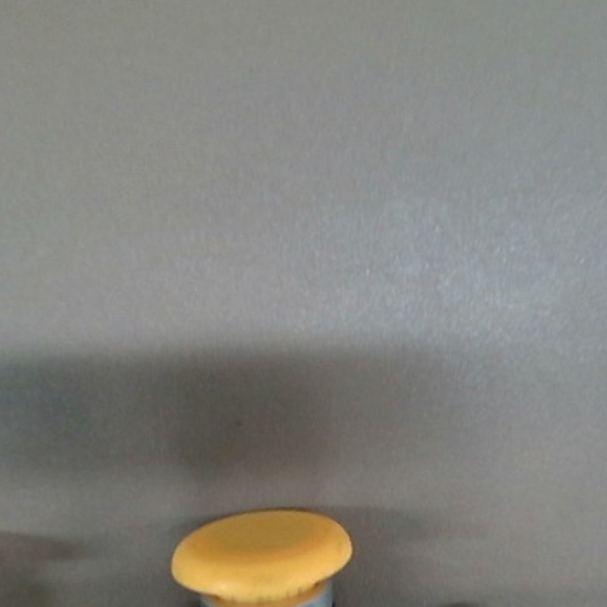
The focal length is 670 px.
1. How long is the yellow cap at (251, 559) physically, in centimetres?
3.8 centimetres
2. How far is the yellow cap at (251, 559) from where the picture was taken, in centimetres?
14.0 centimetres
